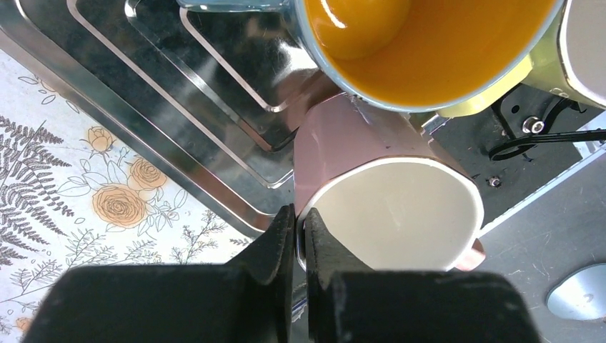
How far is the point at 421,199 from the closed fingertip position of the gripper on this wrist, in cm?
6.5

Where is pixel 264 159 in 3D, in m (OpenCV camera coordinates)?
(-0.031, -0.012, 0.237)

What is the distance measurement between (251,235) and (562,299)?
0.365m

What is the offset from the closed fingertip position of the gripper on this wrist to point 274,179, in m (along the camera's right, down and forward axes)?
(-0.021, -0.015, 0.096)

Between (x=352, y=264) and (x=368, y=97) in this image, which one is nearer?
(x=352, y=264)

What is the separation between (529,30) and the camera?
0.100 m

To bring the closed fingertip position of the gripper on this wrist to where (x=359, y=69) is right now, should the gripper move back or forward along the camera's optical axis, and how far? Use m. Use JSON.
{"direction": "forward", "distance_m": 0.019}

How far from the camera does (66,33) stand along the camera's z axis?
7.23 inches

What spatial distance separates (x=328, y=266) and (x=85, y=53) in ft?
0.678

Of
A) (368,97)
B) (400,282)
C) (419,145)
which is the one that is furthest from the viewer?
(419,145)

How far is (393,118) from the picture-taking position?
15.0 centimetres

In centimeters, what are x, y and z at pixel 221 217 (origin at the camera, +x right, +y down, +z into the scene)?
(-6.6, 3.4, 24.5)

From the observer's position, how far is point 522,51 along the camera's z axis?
10.1 centimetres

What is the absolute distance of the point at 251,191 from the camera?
24.8cm

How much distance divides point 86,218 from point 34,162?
5.4cm

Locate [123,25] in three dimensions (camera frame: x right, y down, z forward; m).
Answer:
(-0.110, -0.091, 0.185)

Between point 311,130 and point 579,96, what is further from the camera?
point 311,130

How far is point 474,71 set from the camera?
10.8 centimetres

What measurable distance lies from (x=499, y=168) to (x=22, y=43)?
345mm

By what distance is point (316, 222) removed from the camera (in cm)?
11.7

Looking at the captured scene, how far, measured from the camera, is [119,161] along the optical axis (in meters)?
0.226

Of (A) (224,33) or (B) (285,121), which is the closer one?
(A) (224,33)

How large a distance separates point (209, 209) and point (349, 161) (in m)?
0.168

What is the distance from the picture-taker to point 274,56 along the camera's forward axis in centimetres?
20.3

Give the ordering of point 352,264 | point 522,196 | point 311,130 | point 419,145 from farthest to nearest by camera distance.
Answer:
1. point 522,196
2. point 311,130
3. point 419,145
4. point 352,264

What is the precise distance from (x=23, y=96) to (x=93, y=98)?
0.046 meters

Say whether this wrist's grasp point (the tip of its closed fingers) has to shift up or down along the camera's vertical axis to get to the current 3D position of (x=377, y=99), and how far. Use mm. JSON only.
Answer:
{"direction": "up", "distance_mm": 44}
